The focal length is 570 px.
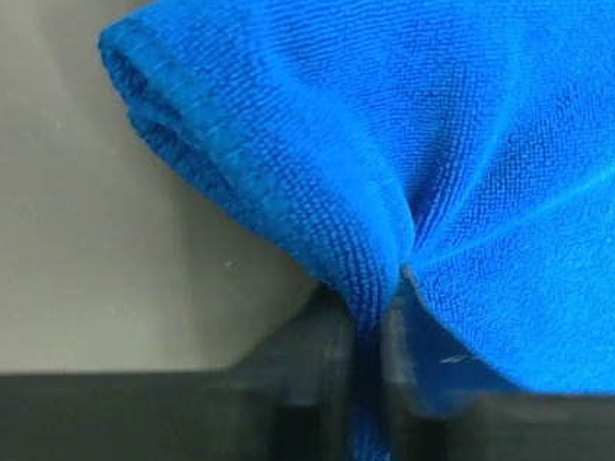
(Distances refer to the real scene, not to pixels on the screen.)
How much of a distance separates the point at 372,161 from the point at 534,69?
0.054 m

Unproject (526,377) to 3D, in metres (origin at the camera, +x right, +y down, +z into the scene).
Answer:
(0.070, 0.047, 0.178)

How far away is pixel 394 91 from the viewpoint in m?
0.122

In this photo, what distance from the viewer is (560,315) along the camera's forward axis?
174mm

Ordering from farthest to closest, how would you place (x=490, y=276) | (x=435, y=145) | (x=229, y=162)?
(x=490, y=276), (x=435, y=145), (x=229, y=162)

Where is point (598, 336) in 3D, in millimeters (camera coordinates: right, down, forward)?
(99, 36, 186)

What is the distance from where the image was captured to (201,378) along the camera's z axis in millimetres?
36

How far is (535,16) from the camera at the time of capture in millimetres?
132

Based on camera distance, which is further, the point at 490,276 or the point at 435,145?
the point at 490,276

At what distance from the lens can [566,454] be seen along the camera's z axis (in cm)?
3.0

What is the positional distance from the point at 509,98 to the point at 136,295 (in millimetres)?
99

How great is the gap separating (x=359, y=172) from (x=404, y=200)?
2.1cm

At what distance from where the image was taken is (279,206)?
4.18 inches

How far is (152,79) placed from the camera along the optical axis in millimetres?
102

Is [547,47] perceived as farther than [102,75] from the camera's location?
Yes

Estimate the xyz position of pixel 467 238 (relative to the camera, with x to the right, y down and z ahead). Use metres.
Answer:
(0.042, 0.002, 0.145)

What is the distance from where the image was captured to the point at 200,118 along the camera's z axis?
10.3cm

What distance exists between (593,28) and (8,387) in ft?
0.497

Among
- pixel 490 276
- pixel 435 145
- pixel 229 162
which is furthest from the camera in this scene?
pixel 490 276

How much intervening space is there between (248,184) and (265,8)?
3.3 centimetres

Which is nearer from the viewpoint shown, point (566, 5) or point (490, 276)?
point (566, 5)

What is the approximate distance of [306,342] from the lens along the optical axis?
0.305ft

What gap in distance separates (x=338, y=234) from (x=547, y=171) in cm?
7.1
